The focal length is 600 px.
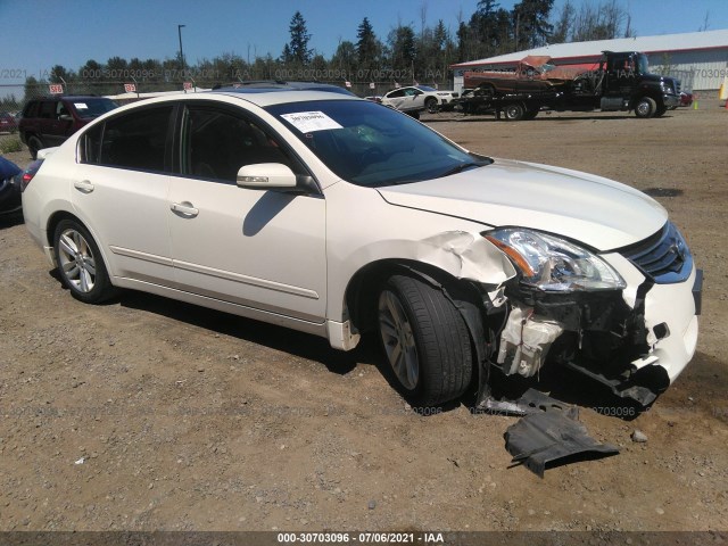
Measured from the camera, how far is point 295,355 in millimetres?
4012

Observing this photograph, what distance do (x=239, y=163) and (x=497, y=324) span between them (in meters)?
1.98

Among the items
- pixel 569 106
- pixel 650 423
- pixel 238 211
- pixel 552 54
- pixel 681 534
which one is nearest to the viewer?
pixel 681 534

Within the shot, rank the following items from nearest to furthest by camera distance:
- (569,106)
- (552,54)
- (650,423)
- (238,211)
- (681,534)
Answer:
1. (681,534)
2. (650,423)
3. (238,211)
4. (569,106)
5. (552,54)

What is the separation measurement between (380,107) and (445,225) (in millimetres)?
1917

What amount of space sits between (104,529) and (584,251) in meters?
2.42

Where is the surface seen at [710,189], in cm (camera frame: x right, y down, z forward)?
(491, -119, 846)

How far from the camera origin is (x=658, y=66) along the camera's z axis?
42656 millimetres

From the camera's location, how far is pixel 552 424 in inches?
116

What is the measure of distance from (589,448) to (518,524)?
0.57 metres

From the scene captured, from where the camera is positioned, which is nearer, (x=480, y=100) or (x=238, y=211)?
(x=238, y=211)

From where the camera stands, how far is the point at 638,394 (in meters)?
2.85

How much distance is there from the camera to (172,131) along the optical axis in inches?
163

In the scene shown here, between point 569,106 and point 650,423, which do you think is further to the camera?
point 569,106

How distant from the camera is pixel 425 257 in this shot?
2936 mm

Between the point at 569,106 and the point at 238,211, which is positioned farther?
the point at 569,106

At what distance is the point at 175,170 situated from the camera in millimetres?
4066

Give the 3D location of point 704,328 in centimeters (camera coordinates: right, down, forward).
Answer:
(233, 38, 407)

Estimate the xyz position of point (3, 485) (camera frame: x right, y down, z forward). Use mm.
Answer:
(-1711, 1008, 2834)

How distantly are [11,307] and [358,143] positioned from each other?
138 inches

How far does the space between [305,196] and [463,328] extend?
1.19m

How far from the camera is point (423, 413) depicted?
10.6 feet

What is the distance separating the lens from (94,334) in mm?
4480
